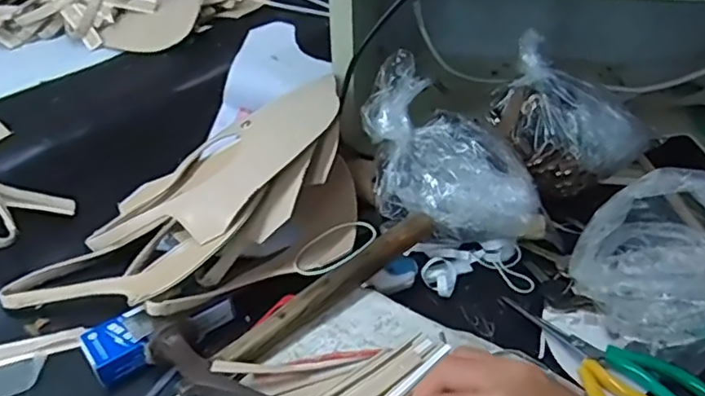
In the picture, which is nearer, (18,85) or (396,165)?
(396,165)

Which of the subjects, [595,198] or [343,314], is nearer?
[343,314]

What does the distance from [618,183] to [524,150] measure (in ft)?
0.462

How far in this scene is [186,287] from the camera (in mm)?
498

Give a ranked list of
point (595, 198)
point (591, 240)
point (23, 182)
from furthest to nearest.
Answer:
point (595, 198)
point (23, 182)
point (591, 240)

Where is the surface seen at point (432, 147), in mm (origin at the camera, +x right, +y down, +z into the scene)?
(73, -46, 535)

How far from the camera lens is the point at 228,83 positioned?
0.666m

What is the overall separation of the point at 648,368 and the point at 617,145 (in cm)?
23.7

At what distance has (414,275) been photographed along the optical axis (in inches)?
20.14

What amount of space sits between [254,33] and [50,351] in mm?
432

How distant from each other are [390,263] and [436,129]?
0.436ft

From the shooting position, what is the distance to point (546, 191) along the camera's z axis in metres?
0.606

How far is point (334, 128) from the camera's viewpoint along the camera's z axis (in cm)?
51.4

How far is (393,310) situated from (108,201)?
0.300 metres

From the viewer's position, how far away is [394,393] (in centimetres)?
36.8

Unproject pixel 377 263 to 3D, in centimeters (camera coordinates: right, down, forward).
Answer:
(2.2, 5.5, 49.1)

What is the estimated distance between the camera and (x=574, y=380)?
0.415 m

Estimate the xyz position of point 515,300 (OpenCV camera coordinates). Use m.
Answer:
(0.142, 0.089, 0.499)

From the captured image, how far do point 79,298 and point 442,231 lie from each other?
30.2cm

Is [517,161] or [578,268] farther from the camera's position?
[517,161]

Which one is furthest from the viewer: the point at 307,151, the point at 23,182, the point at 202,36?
the point at 202,36

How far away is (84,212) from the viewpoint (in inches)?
22.53

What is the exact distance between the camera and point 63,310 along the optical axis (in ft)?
1.658
